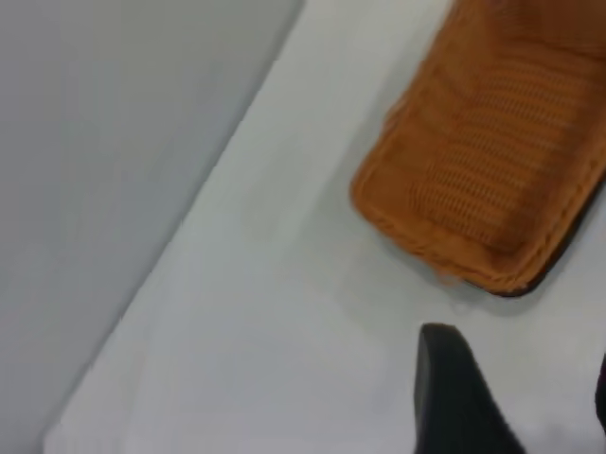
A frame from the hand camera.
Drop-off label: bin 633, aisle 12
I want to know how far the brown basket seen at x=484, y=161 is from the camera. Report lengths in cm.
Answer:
I'd say 58.4 centimetres.
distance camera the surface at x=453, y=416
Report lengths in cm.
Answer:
Around 9.0 centimetres.
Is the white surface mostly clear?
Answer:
Yes, mostly clear.
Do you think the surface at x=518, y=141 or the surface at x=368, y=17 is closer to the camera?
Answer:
The surface at x=518, y=141, it seems.
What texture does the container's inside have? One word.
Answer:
Woven
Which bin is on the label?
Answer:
The label says bin 633.
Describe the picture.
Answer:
A brown woven basket sits on a white surface, with dark gripper fingers at the lower right and a plain grey area at the upper left.
